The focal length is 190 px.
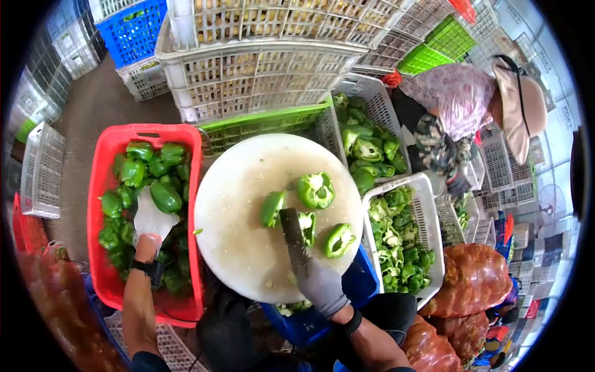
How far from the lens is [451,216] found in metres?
0.771

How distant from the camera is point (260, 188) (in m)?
0.494

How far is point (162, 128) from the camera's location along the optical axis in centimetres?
45.3

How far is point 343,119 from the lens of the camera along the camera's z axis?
34.56 inches

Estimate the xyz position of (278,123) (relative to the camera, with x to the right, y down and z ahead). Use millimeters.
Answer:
(-65, -190, 699)

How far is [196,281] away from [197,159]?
0.325 m

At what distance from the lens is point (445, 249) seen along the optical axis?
0.761 m

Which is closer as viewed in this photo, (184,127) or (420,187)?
(184,127)

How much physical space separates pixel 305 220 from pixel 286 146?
0.721ft

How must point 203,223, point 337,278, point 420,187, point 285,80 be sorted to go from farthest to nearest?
point 420,187, point 285,80, point 203,223, point 337,278

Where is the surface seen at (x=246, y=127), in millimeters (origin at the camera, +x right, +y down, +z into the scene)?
(-174, -164, 640)

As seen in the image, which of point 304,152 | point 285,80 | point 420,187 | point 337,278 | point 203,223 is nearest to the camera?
point 337,278

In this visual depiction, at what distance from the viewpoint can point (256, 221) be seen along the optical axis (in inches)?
18.52

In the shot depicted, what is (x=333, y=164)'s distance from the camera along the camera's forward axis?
565mm

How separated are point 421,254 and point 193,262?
950mm

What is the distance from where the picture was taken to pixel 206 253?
1.329 ft

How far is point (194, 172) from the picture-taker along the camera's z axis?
1.497 feet

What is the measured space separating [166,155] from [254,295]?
50.0 centimetres

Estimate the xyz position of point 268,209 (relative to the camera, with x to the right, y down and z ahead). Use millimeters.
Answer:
(-63, 82, 436)

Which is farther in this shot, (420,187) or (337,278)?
(420,187)

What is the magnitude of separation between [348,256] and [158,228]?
51.4 centimetres

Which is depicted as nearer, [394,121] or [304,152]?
[304,152]

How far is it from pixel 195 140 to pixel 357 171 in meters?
0.504
